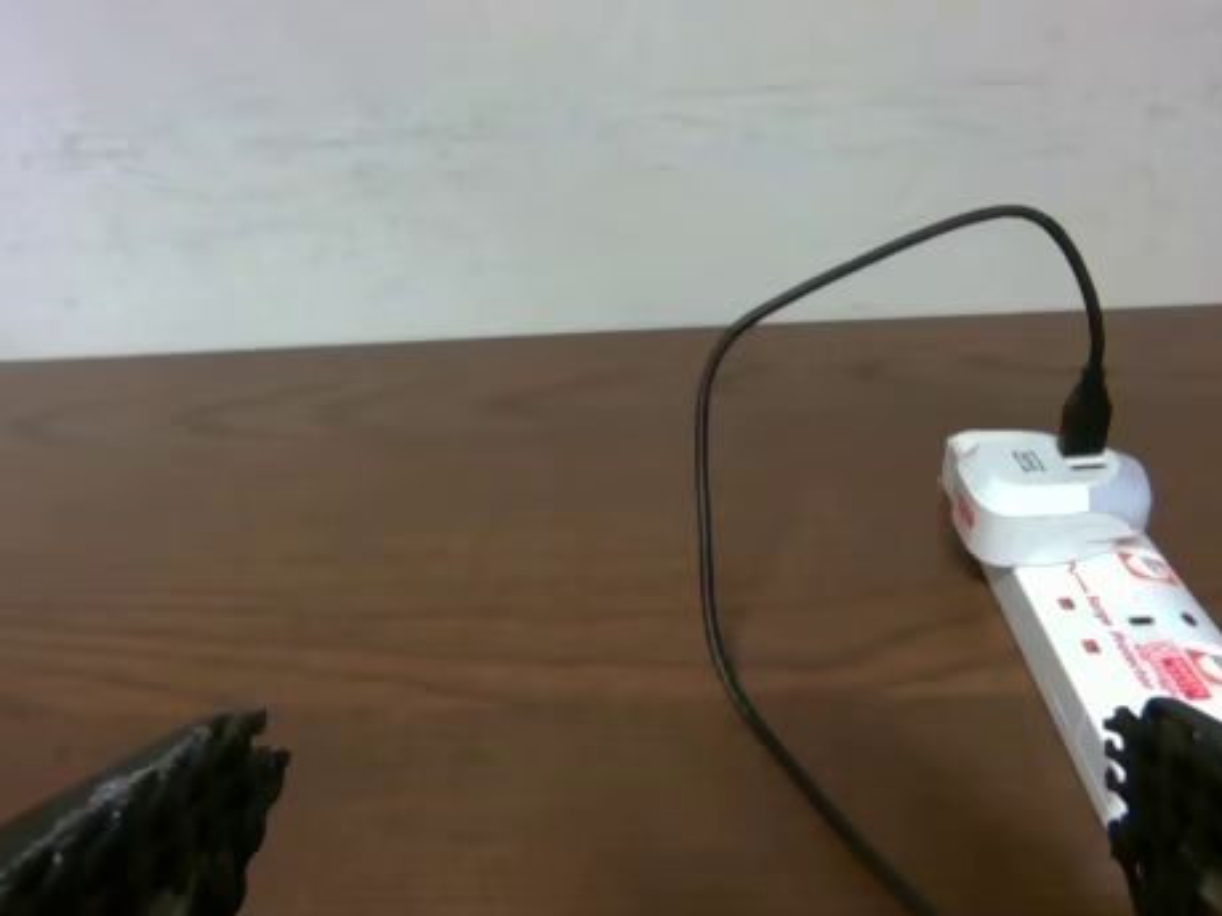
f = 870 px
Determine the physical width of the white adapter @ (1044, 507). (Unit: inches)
2.1
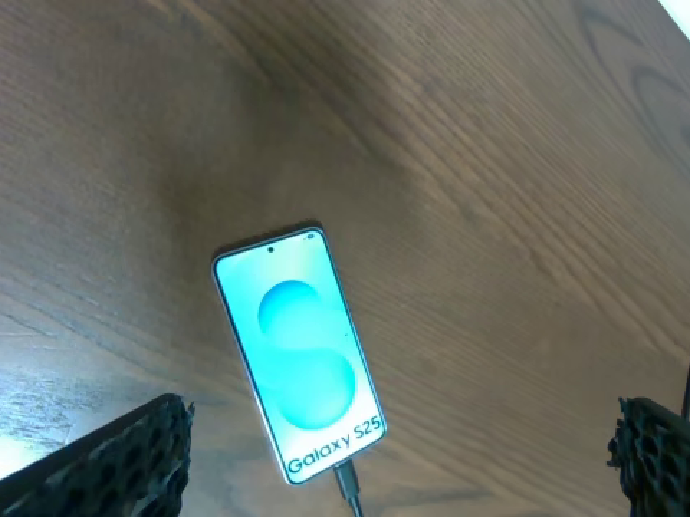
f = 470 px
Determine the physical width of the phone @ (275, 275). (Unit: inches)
2.7
